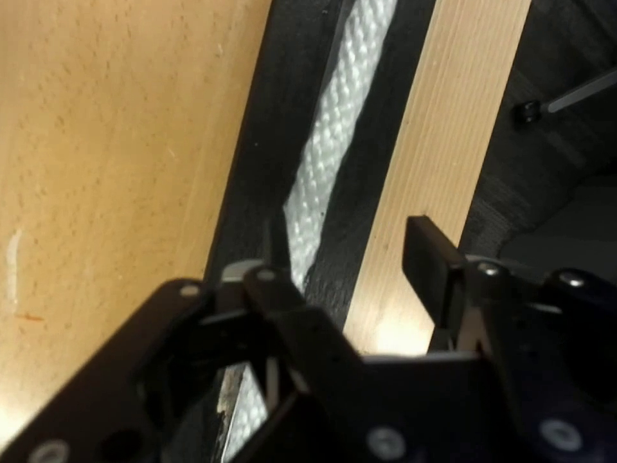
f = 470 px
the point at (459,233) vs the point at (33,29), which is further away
the point at (459,233)
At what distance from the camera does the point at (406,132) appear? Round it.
approx. 11 in
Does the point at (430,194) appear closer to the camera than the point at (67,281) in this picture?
no
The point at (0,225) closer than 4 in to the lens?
no
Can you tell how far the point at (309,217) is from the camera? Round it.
approx. 8 in
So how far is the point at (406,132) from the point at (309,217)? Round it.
approx. 4 in
